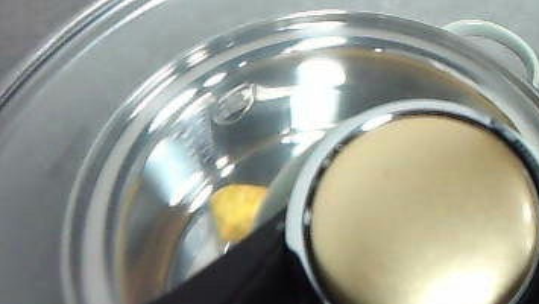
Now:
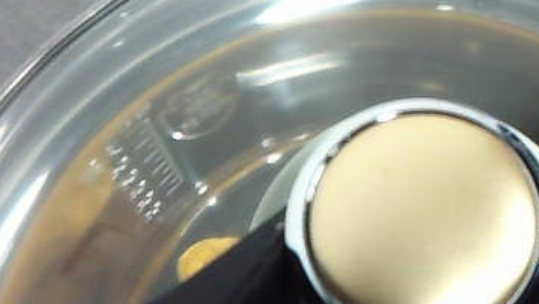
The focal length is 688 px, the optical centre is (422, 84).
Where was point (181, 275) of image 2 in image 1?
[224, 184]
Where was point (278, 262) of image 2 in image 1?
on the gripper
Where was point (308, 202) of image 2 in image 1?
moved
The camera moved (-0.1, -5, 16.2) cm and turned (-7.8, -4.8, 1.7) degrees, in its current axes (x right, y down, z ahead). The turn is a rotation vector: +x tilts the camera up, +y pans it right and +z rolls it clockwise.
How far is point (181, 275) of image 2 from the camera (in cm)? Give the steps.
Same point in image 1: (224, 184)
Lens distortion: small
Corrected for the turn = (224, 184) rotated by (7.8, 4.8, -1.7) degrees = (288, 93)
Parallax in y = 93 - 275 = -182 px
Pixels from centre = 93 - 84 = 9 px
Depth = (focal length · move down - pixels from centre · move ahead) / parallax = (688 · (-5) - 9 · 16.2) / (-182) = (-3440 - 145.8) / (-182) = -3585.8 / (-182) = 19.7 cm
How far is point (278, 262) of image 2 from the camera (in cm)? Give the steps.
Same point in image 1: it moves with the camera, so can't triangulate
Estimated depth ≈ 11.1 cm
